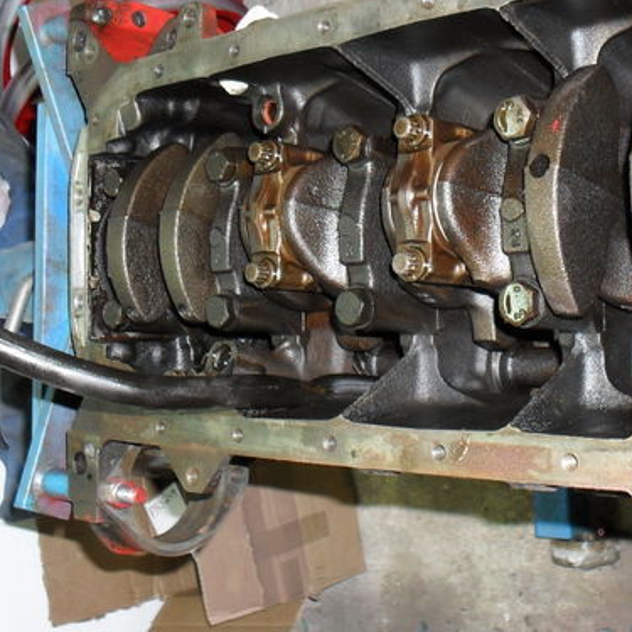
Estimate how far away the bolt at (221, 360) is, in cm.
69.0
